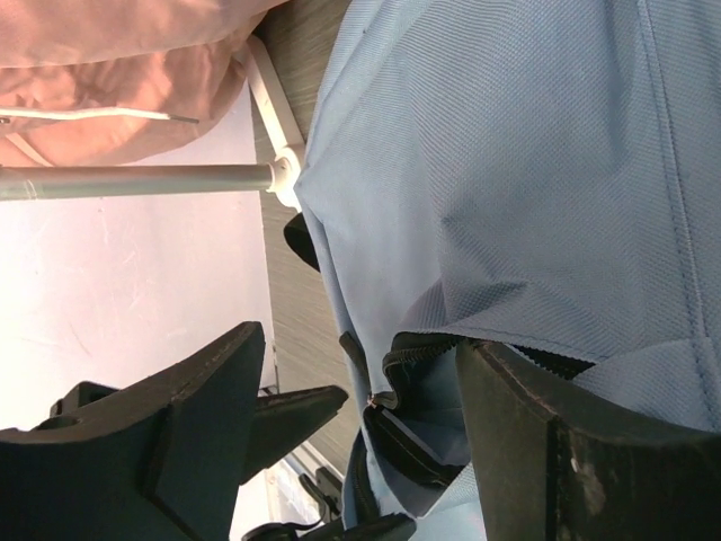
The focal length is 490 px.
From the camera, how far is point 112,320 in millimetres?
606

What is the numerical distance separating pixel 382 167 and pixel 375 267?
0.180ft

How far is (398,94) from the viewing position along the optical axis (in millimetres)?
225

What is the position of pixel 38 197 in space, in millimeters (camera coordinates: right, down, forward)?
(-229, -52, 347)

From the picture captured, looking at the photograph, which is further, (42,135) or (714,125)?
(42,135)

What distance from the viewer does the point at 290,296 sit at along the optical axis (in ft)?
1.878

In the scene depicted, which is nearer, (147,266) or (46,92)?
(46,92)

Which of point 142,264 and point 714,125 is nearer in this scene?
point 714,125

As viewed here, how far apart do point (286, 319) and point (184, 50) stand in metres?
0.322

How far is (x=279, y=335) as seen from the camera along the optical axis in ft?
2.040

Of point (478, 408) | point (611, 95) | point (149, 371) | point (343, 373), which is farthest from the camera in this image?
point (149, 371)

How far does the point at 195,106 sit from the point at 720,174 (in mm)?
412

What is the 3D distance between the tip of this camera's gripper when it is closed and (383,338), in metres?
0.120

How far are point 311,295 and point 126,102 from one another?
0.249 meters

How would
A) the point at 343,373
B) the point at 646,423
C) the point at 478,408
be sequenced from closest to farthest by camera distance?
the point at 646,423 → the point at 478,408 → the point at 343,373

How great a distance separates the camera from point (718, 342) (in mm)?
135

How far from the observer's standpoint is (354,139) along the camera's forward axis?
264 millimetres

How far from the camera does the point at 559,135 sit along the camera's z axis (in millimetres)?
164

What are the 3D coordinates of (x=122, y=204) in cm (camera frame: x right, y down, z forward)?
(-28.7, -8.0, 58.9)

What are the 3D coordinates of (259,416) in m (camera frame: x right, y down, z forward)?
(-0.046, 0.067, 0.223)

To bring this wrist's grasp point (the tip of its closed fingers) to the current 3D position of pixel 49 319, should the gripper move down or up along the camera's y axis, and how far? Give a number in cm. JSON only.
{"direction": "down", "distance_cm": 3.7}

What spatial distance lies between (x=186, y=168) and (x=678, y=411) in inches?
14.98

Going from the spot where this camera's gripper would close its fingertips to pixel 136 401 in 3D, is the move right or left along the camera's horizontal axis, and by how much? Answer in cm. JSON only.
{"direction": "left", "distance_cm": 3.8}

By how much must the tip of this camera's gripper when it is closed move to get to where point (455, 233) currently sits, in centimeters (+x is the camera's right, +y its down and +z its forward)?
(3.9, -3.4, 4.2)

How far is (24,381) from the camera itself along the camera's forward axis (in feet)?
1.852

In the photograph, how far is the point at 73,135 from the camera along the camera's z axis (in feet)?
1.299

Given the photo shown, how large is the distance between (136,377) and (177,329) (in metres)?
0.078
